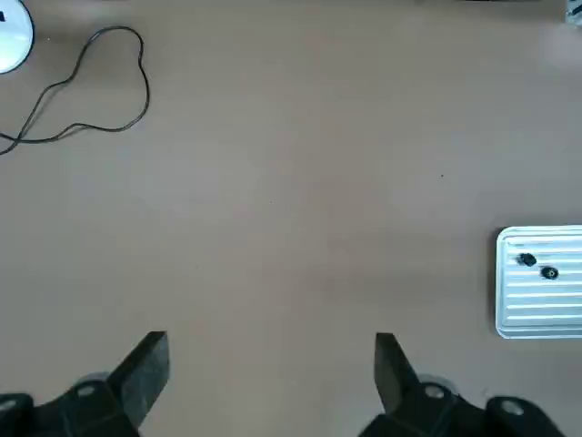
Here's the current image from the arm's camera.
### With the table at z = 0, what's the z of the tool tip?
about 0.462 m

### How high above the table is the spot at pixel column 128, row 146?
about 0.000 m

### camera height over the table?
about 0.615 m

